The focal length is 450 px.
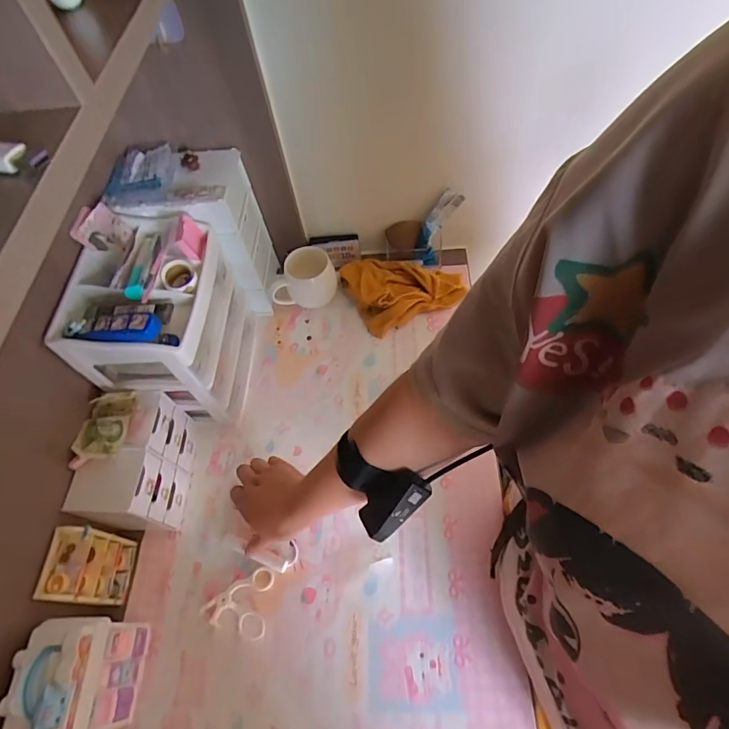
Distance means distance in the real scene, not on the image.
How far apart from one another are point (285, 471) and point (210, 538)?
15.6cm

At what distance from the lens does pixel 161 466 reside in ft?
1.969

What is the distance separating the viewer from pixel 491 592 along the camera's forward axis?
56.5 centimetres

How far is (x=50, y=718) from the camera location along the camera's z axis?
0.416m

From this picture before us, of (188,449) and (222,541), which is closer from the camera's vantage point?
(222,541)

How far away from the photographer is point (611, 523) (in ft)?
0.697

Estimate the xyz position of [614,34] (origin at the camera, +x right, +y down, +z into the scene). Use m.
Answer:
(0.372, -0.489, 0.668)

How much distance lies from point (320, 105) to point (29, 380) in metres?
0.551

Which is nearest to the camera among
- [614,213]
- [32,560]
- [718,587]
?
[718,587]

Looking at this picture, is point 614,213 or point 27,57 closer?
point 614,213

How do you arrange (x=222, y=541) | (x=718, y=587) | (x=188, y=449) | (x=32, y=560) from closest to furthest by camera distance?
(x=718, y=587) < (x=32, y=560) < (x=222, y=541) < (x=188, y=449)

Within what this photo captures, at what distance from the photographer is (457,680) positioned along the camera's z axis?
1.712ft

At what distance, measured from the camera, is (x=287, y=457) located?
0.678m

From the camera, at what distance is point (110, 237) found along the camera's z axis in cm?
62.2

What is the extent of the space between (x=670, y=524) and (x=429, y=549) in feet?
1.468

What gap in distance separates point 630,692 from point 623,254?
0.200 metres

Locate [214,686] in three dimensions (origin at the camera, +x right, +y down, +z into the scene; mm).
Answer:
(-178, 382, 534)

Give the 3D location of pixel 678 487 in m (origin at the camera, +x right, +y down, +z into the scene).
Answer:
(0.131, 0.051, 0.188)

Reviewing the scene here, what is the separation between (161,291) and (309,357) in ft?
0.895

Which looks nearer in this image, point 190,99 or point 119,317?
point 119,317

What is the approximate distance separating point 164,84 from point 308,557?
26.59 inches

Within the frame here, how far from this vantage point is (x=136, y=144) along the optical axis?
697mm

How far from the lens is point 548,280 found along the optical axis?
22.6 centimetres
